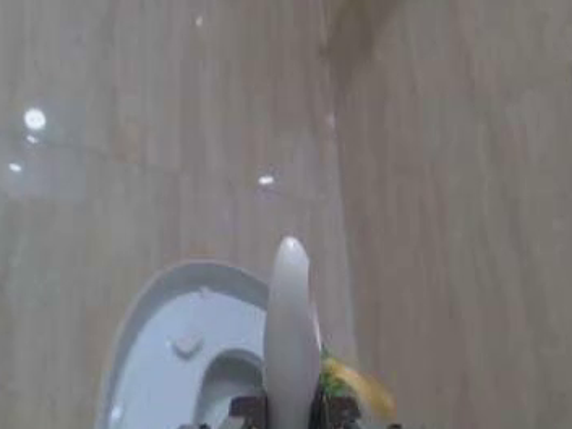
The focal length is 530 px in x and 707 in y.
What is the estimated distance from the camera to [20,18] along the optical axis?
0.906m

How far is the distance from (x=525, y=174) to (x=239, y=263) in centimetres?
53.3

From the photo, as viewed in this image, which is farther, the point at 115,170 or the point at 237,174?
the point at 237,174

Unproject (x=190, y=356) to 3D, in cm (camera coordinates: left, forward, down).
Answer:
(11.6, 62.3, 12.8)

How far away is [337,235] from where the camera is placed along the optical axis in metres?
1.226

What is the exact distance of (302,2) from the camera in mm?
1372

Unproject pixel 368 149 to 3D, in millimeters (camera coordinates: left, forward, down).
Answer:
(-188, 1231, -112)

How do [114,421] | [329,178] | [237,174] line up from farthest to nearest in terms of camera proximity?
[329,178]
[237,174]
[114,421]

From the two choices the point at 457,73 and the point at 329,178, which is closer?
the point at 457,73

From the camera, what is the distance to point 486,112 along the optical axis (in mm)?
985

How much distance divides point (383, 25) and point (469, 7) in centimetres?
23.5

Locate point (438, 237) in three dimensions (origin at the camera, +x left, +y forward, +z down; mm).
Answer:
(-297, 1044, 34)

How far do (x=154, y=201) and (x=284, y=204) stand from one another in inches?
11.95

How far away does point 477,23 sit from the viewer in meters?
1.022

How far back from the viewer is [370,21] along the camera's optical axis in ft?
4.160

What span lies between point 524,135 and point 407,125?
0.895ft

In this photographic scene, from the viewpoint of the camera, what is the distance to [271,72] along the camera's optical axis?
4.060 ft

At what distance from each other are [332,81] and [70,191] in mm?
714

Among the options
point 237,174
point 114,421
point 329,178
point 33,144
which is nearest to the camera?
point 114,421

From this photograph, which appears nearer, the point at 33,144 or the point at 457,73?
the point at 33,144

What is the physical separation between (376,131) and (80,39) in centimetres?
64.3

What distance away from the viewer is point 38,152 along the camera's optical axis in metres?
0.862

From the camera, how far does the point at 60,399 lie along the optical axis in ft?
2.532
